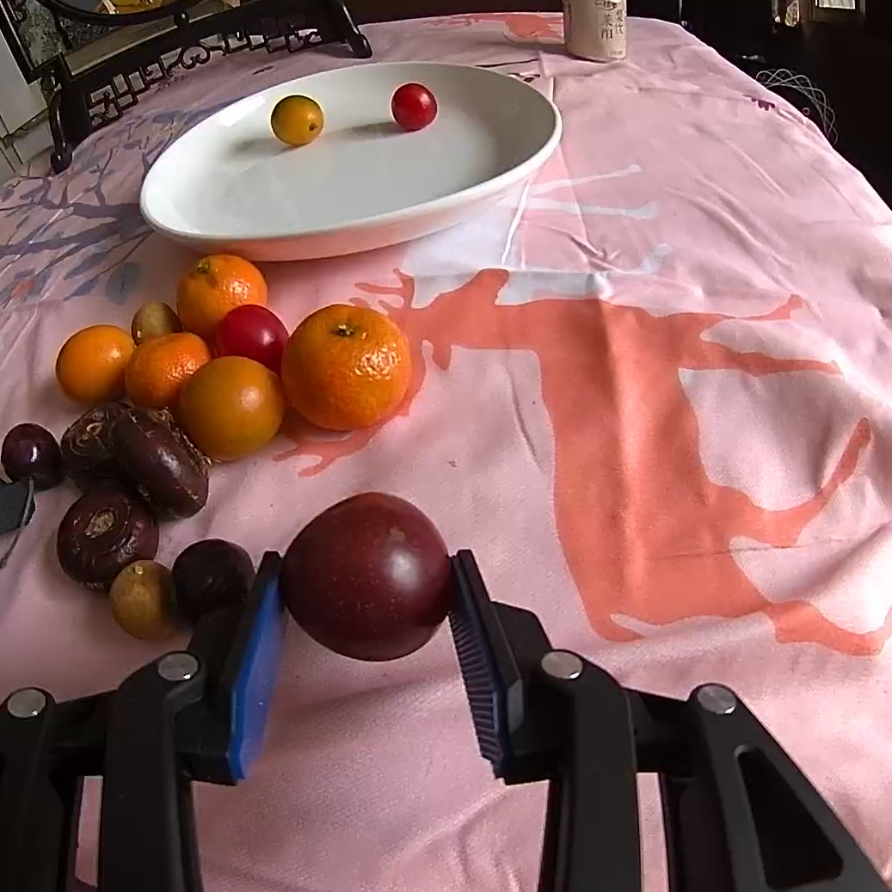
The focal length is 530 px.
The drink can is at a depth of 0.350 meters.
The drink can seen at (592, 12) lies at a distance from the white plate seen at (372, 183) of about 0.336 meters.
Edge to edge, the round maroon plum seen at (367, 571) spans 0.036 meters.
